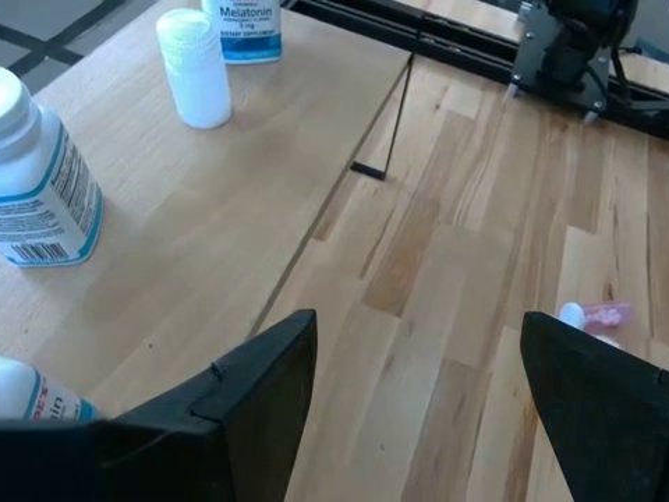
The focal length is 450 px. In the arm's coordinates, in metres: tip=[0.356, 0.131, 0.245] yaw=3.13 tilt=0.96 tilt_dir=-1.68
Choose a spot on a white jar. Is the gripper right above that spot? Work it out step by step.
White jar: pixel (17, 181)
Going straight down, the gripper lands at: (355, 487)
Gap right in the picture ≈ -0.153 m
Gap up in the picture ≈ 0.079 m
Picture right, in the arm's axes = (cos(yaw), sin(yaw)) = (cos(3.13), sin(3.13)) = (-1.000, 0.012)
Picture up, in the arm's axes = (-sin(yaw), cos(yaw)) = (-0.012, -1.000)
Move = gap right × picture right + gap up × picture up = -0.153 × (-1.000, 0.012) + 0.079 × (-0.012, -1.000) = (0.152, -0.081) m
Goal = tip + move = (0.356, 0.131) + (0.152, -0.081) = (0.508, 0.050) m
Length of the move = √(0.152² + (-0.081)²) = 0.172 m
Lined up (within 0.02 m)? 0.172 ≥ 0.02, so no
